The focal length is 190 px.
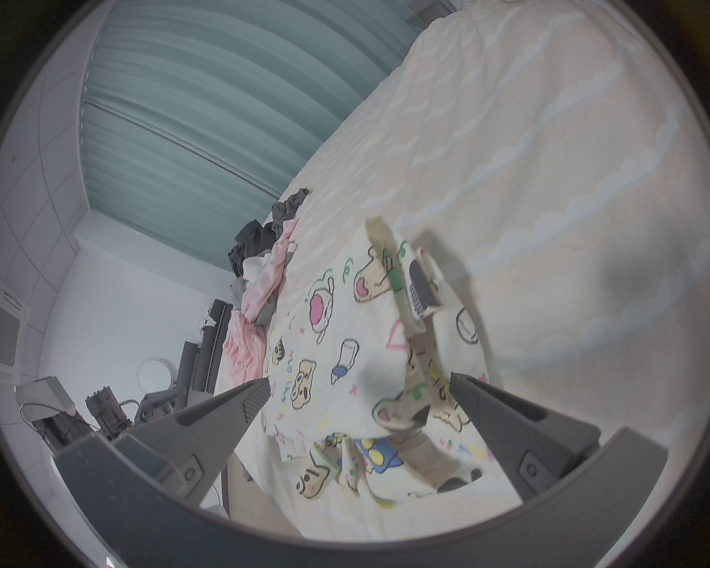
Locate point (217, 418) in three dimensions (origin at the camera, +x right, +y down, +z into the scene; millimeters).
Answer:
(-47, 46, 49)

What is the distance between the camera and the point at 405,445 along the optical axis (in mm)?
103

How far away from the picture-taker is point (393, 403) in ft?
0.28

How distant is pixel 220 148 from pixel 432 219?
67.38 inches

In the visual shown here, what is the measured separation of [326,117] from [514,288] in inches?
56.53

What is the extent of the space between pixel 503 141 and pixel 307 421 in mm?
302

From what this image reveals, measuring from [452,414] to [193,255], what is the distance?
2986mm

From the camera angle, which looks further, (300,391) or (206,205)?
(206,205)

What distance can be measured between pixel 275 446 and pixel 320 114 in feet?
5.08

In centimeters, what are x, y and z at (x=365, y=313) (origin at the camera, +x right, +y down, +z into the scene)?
(0.8, 1.9, 12.7)

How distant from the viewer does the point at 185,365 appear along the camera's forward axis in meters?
1.64

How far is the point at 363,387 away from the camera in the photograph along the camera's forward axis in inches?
4.06

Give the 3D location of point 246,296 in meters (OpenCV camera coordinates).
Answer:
(-0.260, 0.028, 0.421)

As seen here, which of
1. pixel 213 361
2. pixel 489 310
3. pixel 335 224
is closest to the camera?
pixel 489 310

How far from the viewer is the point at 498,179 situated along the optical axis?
0.13m

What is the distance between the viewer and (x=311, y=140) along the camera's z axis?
1.13 m

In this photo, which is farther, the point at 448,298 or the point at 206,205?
the point at 206,205

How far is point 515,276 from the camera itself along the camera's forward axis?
0.10 meters

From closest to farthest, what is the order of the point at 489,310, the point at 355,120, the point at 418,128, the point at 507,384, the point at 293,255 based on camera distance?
the point at 507,384
the point at 489,310
the point at 418,128
the point at 293,255
the point at 355,120

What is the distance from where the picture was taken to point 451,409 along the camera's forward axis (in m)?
0.09

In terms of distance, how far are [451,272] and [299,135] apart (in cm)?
146.3

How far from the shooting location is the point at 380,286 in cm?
12.3

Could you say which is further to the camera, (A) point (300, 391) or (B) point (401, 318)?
(A) point (300, 391)
